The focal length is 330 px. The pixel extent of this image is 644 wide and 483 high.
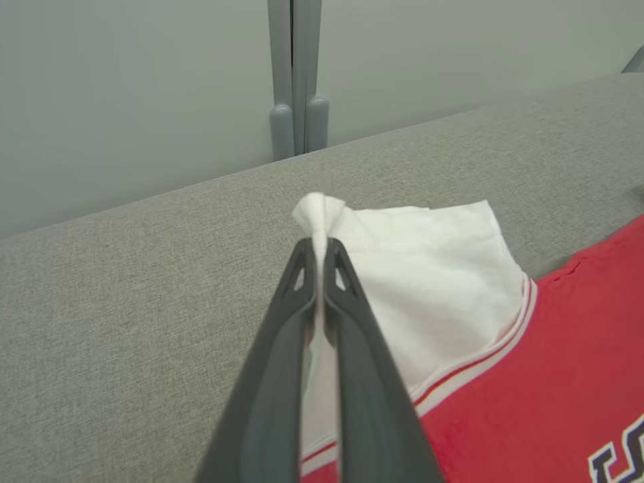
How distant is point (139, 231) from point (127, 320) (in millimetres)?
72

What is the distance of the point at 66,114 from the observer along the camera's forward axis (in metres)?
0.403

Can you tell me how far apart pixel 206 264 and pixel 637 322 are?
0.914 ft

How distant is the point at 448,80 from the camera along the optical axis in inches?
25.53

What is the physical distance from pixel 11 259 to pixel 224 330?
17.1cm

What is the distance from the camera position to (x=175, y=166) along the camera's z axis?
0.536 metres

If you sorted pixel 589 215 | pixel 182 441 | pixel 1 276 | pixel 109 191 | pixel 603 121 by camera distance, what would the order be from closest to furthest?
1. pixel 182 441
2. pixel 1 276
3. pixel 589 215
4. pixel 603 121
5. pixel 109 191

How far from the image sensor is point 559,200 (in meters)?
0.267

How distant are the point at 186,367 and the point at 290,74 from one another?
0.462 metres

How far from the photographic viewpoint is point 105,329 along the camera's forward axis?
0.616 ft

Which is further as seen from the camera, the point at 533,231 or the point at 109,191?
the point at 109,191

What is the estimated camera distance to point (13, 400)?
0.163 m

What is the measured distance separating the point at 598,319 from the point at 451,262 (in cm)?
13.1

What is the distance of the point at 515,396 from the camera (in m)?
0.177

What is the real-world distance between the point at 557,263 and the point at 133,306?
11.14 inches

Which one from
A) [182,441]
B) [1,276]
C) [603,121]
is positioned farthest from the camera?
[603,121]

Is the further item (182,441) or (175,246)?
(175,246)

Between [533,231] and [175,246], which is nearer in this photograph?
[175,246]

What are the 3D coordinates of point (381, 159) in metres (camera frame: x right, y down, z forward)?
(0.054, -0.074, 0.295)

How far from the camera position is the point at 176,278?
20.9cm

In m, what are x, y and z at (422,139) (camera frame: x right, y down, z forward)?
(0.099, -0.100, 0.319)

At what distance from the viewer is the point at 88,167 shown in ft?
1.549

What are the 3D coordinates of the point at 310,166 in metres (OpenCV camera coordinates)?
(-0.010, -0.067, 0.288)
